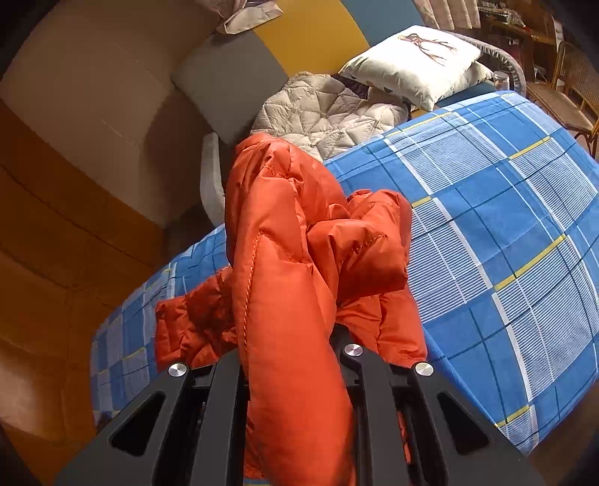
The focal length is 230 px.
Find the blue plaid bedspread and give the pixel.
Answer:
[505, 224]

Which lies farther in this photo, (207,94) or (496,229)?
(207,94)

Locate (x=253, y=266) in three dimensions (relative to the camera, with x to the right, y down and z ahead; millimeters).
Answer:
(-16, 6, 79)

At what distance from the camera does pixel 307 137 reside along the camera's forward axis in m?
0.659

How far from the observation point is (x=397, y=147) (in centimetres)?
34.6

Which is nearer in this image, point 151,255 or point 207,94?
point 207,94

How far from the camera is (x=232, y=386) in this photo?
61mm

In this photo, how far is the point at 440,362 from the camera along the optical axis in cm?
19.5

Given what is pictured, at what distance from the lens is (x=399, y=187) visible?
1.027ft

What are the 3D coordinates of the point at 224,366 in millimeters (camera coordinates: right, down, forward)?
(-26, 42, 71)

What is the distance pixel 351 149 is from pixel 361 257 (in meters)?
0.349

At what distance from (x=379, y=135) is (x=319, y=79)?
45.4cm

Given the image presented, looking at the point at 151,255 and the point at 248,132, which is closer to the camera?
the point at 248,132

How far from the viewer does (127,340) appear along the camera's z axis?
0.465 metres

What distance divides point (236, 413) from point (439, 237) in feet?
0.954

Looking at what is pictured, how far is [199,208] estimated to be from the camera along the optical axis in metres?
1.445

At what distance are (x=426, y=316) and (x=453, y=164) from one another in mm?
242

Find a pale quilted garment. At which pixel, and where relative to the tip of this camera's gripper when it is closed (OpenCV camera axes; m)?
[326, 112], offset (0.089, -0.493, 0.540)

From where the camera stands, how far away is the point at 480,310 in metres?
0.195
